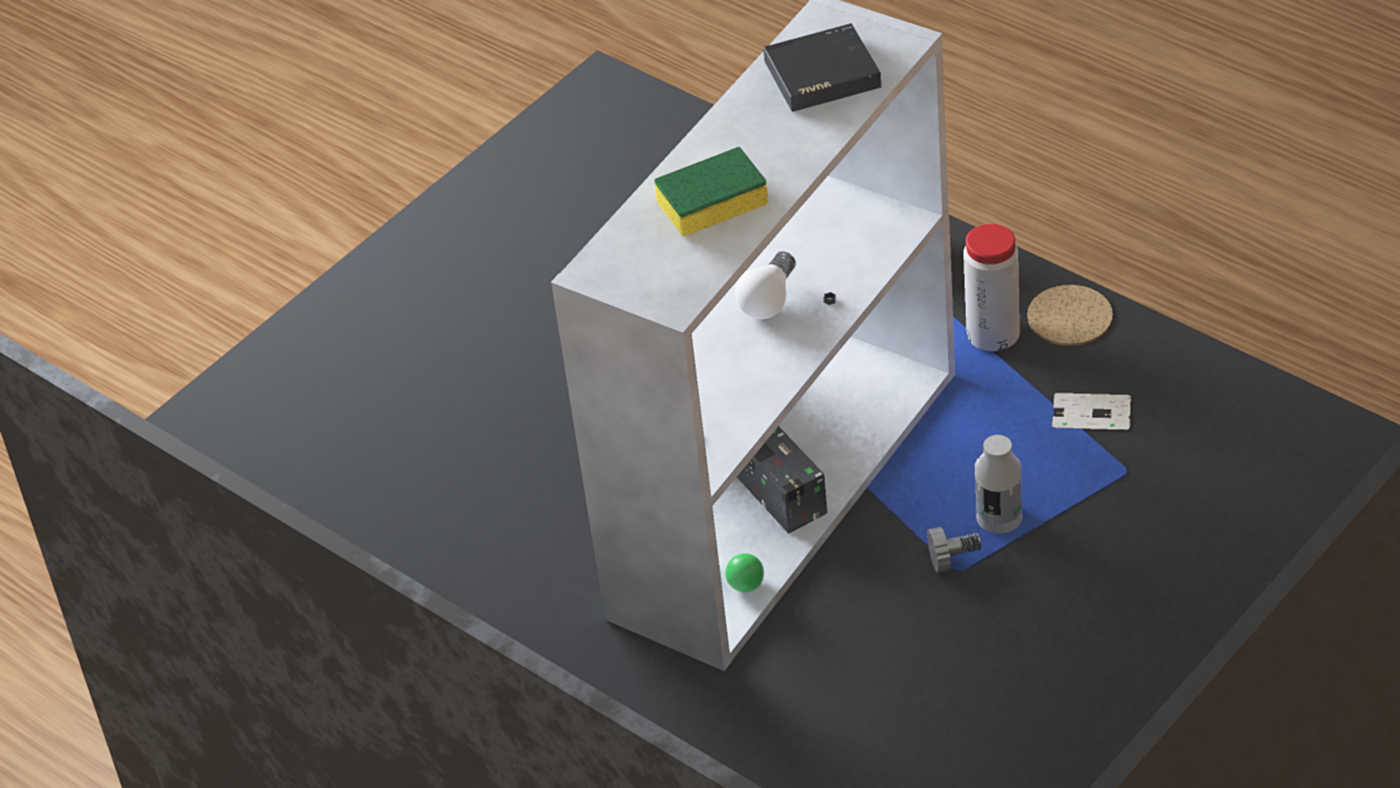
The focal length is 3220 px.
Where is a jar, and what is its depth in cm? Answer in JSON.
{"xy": [991, 287], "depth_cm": 365.9}
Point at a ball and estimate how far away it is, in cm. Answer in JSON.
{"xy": [744, 572], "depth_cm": 345.9}
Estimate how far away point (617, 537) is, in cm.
337.7
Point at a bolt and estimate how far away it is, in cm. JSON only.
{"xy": [949, 547], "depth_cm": 348.7}
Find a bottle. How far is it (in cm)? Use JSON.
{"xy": [998, 486], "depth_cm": 348.4}
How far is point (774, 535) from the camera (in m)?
3.544
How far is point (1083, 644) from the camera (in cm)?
341.8
